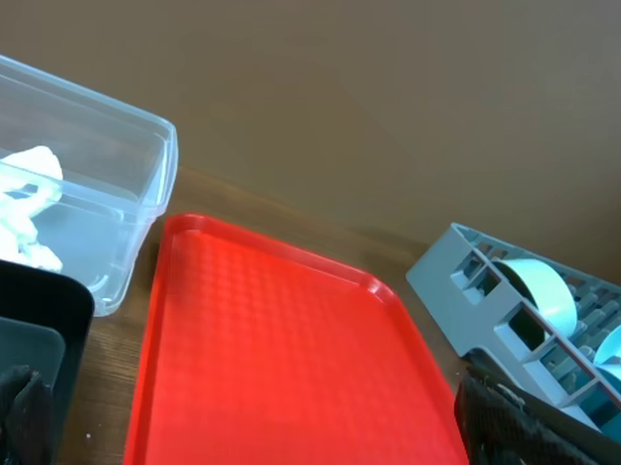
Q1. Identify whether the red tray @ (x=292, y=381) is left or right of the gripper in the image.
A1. Pretty sure it's right.

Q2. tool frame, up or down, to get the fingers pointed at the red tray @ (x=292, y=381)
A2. Move down.

